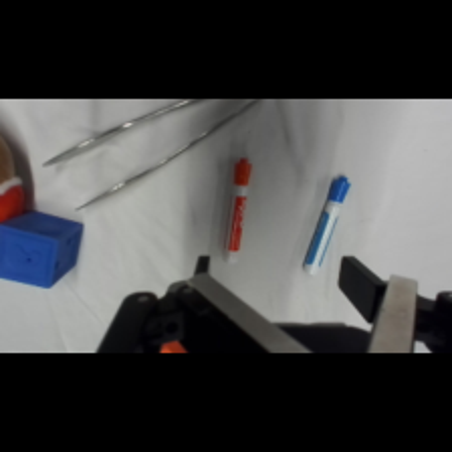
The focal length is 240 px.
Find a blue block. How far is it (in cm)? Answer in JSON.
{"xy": [37, 249], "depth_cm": 23.4}
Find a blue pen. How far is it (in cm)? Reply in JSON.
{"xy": [340, 188], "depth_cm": 27.5}
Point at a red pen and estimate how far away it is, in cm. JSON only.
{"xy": [243, 168], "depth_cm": 25.9}
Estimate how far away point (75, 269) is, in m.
0.288
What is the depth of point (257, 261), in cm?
30.6
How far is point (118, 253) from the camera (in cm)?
28.7
